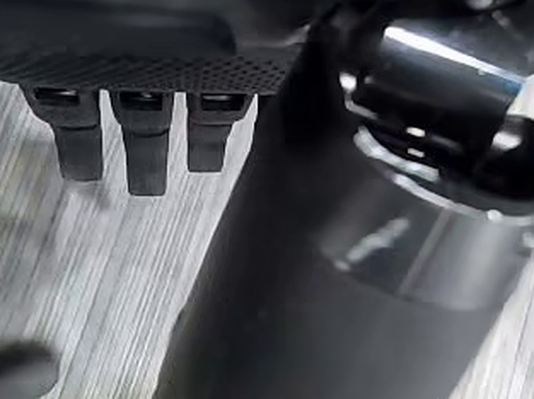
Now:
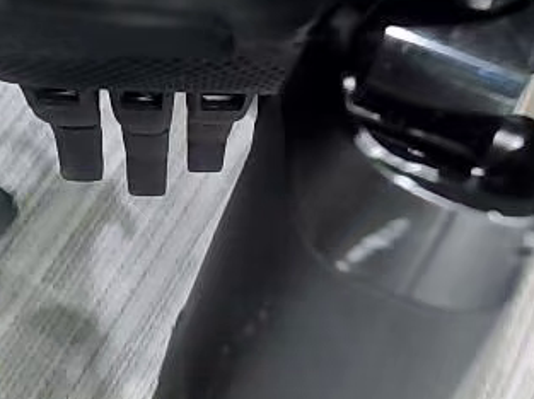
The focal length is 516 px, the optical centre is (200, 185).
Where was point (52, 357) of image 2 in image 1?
[0, 248]
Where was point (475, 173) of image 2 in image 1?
on the gripper
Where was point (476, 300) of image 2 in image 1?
on the gripper
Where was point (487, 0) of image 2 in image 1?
on the gripper
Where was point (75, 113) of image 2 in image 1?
on the gripper
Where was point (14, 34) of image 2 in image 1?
on the gripper
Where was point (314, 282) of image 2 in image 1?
on the gripper
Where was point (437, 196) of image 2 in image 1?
on the gripper
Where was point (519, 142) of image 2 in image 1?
on the gripper
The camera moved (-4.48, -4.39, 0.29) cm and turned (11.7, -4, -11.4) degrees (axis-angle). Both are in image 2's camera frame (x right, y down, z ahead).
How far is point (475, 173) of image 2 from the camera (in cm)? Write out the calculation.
Match in image 1: it moves with the camera, so can't triangulate
Estimated depth ≈ 6.2 cm
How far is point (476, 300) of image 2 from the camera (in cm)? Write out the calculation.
Match in image 1: it moves with the camera, so can't triangulate
Estimated depth ≈ 6.3 cm
